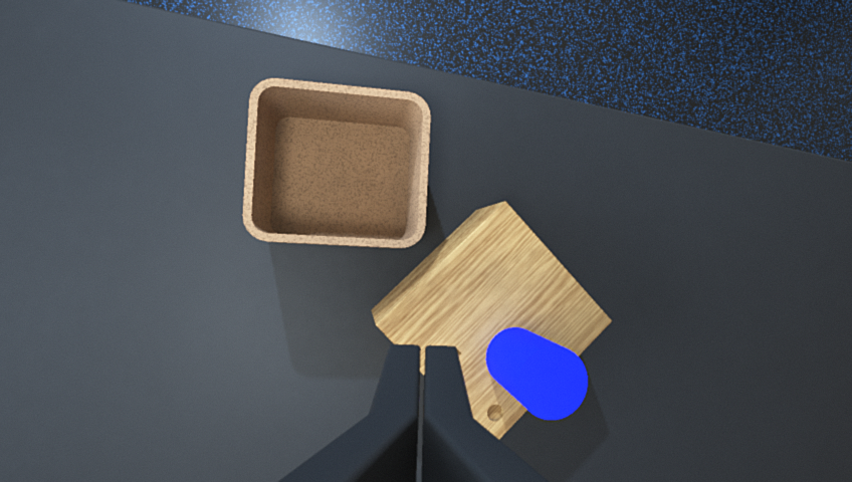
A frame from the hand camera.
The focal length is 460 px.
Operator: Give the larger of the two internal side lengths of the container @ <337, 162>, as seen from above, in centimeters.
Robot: 10.3 cm
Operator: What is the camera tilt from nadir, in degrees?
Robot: 9°
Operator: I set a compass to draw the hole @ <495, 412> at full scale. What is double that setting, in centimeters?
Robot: 1.1 cm
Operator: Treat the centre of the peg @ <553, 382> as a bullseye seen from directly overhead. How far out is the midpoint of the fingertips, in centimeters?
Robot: 9.7 cm
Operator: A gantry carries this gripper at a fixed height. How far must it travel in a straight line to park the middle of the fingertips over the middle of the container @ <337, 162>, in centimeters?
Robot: 9.1 cm
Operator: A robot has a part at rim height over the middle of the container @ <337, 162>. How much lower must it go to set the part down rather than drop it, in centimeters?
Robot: 6.8 cm
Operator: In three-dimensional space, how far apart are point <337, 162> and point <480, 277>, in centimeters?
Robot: 14.5 cm
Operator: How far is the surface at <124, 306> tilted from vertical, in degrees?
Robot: 90°
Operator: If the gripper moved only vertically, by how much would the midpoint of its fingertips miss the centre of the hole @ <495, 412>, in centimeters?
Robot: 10.6 cm
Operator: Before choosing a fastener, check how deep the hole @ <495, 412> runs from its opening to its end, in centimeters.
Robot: 0.5 cm
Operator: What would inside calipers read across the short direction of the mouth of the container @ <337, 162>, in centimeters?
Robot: 9.1 cm
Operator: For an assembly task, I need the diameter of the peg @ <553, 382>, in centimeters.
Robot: 4.0 cm
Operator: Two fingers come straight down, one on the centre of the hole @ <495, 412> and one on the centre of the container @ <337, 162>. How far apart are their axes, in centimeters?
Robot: 19.1 cm
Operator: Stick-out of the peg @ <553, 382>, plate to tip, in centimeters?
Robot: 5.9 cm
